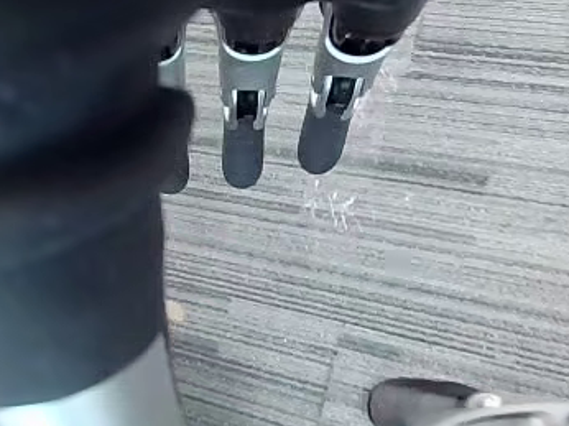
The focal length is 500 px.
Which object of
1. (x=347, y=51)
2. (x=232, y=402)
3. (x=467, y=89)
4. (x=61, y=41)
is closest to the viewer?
(x=61, y=41)

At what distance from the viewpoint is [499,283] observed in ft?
2.003

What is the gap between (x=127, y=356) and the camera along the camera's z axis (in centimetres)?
5.3

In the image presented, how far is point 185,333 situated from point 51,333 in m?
0.589

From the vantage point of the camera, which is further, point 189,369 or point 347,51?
point 189,369

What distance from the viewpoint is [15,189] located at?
0.133 ft

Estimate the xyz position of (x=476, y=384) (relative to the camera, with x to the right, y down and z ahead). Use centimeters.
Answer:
(20.6, 18.9, 57.4)

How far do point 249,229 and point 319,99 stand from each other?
479mm

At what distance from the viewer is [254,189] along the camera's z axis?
2.179 feet

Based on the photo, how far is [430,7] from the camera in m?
0.728

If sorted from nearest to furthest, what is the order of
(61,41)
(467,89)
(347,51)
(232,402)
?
(61,41) → (347,51) → (232,402) → (467,89)

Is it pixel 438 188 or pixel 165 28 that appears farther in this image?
pixel 438 188

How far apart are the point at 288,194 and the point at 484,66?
27.4 centimetres

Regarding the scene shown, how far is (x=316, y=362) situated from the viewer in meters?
0.589

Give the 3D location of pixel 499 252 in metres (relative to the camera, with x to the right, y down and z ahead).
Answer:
(0.236, 0.049, 0.623)

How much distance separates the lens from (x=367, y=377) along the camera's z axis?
1.905 feet

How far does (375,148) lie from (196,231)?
0.798 feet

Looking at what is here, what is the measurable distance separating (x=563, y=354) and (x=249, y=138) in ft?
1.701

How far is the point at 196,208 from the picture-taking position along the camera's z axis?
0.663 metres

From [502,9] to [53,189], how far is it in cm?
76.4

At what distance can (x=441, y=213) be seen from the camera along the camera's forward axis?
2.106 feet

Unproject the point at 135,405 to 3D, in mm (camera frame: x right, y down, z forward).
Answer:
(-17, 23, 55)
